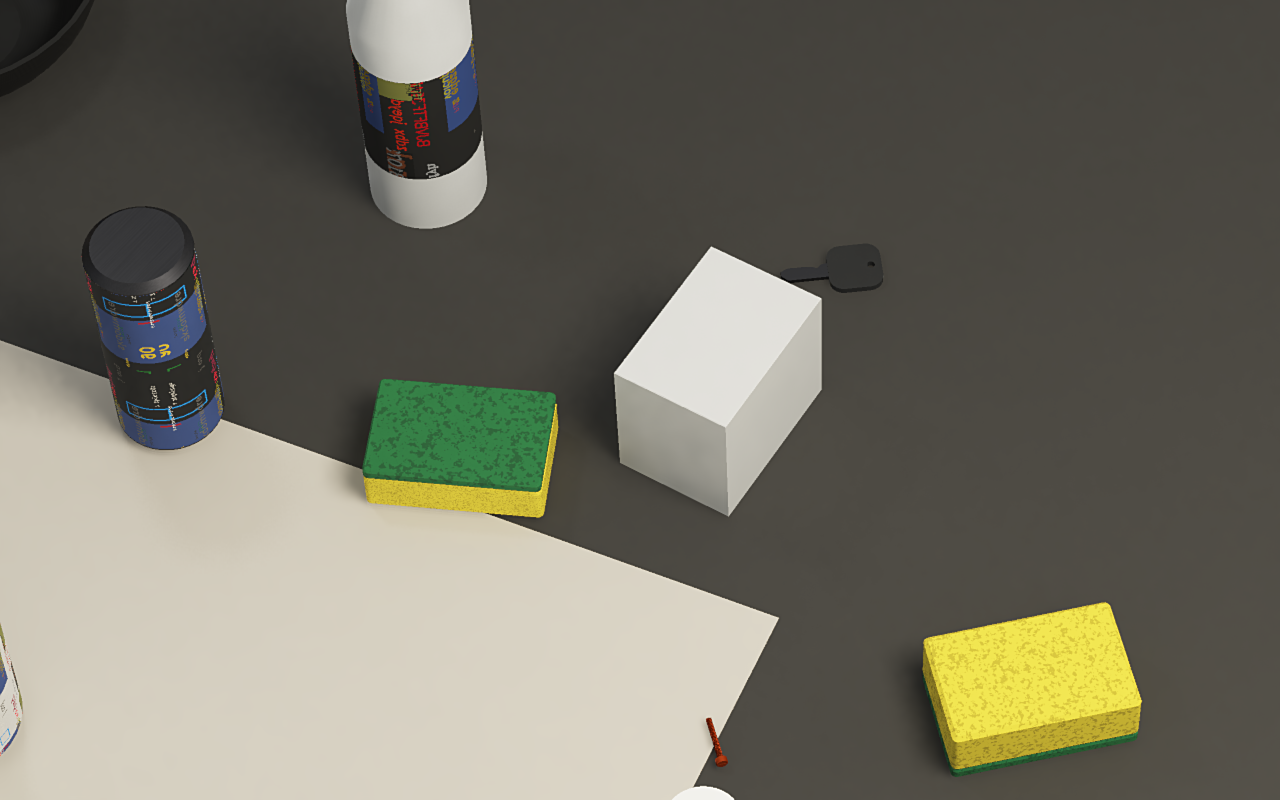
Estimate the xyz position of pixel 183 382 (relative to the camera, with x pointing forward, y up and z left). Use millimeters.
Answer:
(2076, 8, 220)

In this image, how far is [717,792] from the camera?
163.7 centimetres

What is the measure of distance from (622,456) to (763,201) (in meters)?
0.177

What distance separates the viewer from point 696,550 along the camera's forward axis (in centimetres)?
207.5

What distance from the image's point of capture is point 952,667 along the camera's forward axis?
1.992m

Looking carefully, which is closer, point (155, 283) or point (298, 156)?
point (155, 283)

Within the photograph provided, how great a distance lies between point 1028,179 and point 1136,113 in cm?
7.1

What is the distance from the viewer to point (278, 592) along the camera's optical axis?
2069 millimetres

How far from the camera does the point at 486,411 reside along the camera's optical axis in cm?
209.2

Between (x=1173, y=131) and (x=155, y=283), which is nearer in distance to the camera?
(x=155, y=283)

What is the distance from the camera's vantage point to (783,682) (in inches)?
79.92

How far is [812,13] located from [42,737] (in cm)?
57.4

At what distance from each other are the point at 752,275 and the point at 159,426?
29.8cm

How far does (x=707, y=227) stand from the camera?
2.190 metres

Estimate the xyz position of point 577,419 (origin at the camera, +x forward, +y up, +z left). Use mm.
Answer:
(2123, -10, 31)

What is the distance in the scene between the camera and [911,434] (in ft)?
6.925
